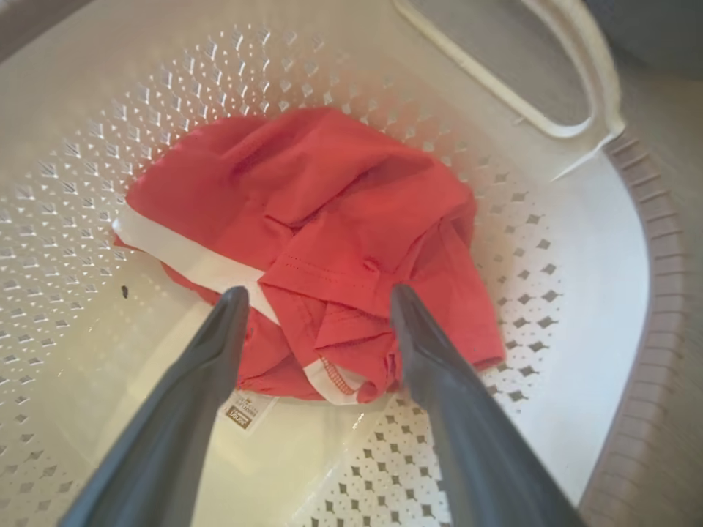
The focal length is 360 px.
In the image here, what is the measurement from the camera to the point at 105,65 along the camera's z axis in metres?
0.124

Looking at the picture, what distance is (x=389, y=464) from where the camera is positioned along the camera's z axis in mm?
199

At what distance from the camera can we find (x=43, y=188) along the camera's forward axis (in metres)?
0.137

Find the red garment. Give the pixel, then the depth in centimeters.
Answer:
(319, 190), 19.6 centimeters

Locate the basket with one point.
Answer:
(663, 241)

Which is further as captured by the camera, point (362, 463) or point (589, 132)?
point (362, 463)

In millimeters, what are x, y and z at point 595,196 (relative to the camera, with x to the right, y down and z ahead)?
(98, -27, 147)

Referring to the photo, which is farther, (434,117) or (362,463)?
(362,463)

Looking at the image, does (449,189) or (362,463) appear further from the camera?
(362,463)

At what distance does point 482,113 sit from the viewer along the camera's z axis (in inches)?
6.19

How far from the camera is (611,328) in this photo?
0.141 metres

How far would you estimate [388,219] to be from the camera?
19.0 cm

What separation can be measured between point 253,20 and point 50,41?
0.268 feet

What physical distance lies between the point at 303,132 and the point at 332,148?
0.074 feet

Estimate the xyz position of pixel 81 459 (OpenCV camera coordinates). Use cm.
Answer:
(-15.7, 11.4, 19.8)

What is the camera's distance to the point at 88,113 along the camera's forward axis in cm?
13.2

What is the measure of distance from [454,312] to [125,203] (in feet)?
0.604

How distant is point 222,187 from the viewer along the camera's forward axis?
0.198 m

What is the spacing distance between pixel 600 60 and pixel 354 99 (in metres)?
0.110
